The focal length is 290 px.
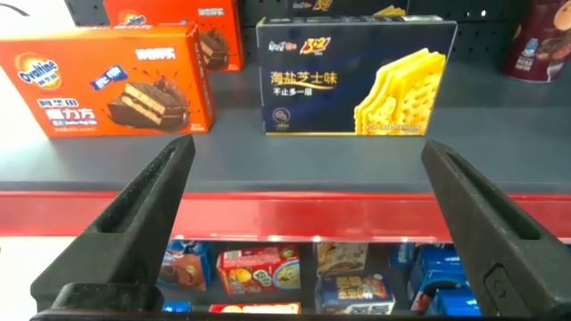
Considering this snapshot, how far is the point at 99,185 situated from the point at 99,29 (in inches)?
5.29

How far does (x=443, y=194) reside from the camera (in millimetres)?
110

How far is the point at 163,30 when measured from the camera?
9.71 inches

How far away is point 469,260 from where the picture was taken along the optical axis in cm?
9.3

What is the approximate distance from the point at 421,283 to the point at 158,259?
20.85 inches

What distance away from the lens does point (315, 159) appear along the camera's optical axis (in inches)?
10.10

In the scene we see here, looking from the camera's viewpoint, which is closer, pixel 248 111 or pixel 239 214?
pixel 239 214

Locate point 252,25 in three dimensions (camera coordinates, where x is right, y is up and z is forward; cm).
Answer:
(-4.9, 20.7, 43.3)

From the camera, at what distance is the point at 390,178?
0.777 feet

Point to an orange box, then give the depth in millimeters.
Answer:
(106,80), 262 millimeters

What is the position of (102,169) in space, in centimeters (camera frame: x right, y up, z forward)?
(-16.1, -0.5, 25.3)

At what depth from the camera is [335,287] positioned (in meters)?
0.433

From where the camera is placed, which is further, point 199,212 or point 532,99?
point 532,99

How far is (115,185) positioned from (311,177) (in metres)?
0.163

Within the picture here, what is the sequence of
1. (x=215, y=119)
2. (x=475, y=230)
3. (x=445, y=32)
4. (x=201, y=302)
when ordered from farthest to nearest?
(x=201, y=302), (x=215, y=119), (x=445, y=32), (x=475, y=230)

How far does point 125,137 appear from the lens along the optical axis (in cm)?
29.2

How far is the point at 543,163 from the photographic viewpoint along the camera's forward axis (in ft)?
0.815

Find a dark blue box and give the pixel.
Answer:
[358, 76]

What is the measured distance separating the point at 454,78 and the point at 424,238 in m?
0.269
